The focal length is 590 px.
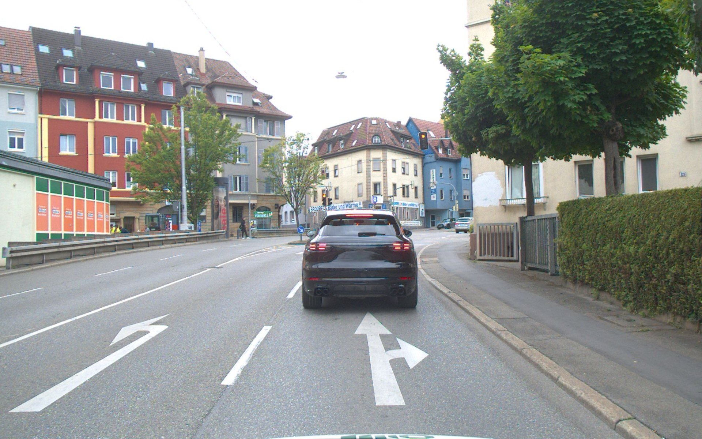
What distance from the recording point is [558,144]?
33.7ft

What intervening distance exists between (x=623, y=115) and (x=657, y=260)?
3153 mm

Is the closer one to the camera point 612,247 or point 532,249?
point 612,247

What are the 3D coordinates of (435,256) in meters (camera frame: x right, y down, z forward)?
(2.78, 1.38, 20.75)

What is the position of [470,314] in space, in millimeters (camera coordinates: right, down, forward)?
(1779, 1465, 9251)

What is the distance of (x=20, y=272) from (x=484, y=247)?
48.9 ft

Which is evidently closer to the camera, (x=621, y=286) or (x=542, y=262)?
(x=621, y=286)

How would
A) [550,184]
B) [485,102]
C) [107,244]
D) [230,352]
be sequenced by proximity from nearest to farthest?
1. [230,352]
2. [485,102]
3. [550,184]
4. [107,244]

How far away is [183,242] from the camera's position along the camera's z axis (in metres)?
37.5

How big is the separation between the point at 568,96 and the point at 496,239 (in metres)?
10.6

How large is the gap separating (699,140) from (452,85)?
7052 millimetres

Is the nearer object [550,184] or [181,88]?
[550,184]

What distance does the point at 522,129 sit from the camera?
407 inches

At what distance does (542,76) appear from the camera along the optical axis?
27.6ft

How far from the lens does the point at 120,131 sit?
5981cm

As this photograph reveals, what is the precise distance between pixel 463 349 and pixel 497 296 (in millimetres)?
3982

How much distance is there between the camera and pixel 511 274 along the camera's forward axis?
13584 mm

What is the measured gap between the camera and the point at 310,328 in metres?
8.41

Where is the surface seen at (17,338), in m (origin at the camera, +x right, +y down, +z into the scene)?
(-4.53, 1.55, 7.87)

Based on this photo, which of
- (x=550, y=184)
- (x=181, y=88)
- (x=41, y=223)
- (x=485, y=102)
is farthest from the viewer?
(x=181, y=88)

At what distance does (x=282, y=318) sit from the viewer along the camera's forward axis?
9163mm

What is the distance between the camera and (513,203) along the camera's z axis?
1858 cm

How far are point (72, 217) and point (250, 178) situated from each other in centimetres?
4109
